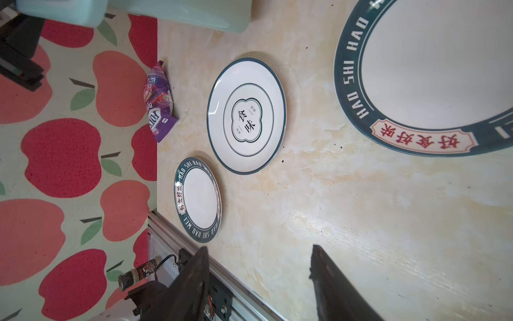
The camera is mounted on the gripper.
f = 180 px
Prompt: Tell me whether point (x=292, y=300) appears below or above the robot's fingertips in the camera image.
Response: Below.

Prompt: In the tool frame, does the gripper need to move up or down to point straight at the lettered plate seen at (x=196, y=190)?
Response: Down.

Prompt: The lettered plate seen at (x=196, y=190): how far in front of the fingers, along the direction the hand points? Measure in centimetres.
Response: Approximately 27.9 centimetres.

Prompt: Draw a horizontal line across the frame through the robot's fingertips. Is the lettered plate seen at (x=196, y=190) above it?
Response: Yes.

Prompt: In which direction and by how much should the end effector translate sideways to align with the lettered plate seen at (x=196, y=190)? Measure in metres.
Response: Left: 0.145 metres.

